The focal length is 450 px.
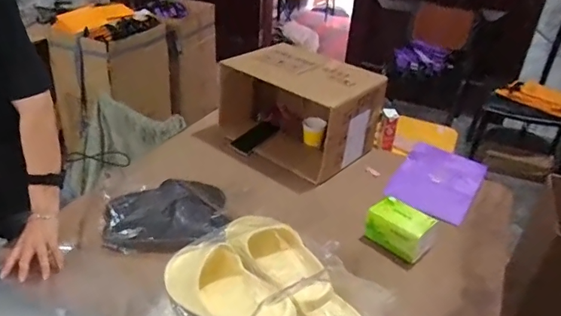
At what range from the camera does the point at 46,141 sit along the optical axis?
2.859 ft

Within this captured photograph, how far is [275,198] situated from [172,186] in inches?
9.71

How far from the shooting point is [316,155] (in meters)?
1.242

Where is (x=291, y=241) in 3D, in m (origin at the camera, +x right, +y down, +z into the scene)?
(0.018, 0.134, 0.716)

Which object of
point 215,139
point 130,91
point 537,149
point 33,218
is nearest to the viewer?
point 33,218

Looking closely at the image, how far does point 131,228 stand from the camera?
0.913 metres

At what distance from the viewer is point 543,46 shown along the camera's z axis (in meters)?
2.020

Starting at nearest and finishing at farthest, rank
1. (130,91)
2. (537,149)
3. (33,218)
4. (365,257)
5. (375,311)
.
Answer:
(375,311)
(33,218)
(365,257)
(130,91)
(537,149)

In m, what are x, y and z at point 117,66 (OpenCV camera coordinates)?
(-0.673, -0.377, 1.843)

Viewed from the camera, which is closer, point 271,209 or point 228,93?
point 271,209

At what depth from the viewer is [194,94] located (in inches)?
90.42

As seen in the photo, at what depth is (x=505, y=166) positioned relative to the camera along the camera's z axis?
2338 mm

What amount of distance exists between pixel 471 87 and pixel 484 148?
0.330m

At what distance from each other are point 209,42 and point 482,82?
1466 millimetres

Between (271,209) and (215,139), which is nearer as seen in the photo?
(271,209)

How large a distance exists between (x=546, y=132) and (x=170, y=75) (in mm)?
1790

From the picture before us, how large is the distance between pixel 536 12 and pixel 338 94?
1567 millimetres

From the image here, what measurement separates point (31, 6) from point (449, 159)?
6.251 feet

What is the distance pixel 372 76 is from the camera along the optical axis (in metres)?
1.121

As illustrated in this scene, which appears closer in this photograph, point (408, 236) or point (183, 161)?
point (408, 236)

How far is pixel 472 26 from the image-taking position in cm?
221.9

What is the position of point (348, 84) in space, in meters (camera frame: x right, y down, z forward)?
(0.171, -0.185, 1.115)

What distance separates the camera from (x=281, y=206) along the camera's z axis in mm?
1078
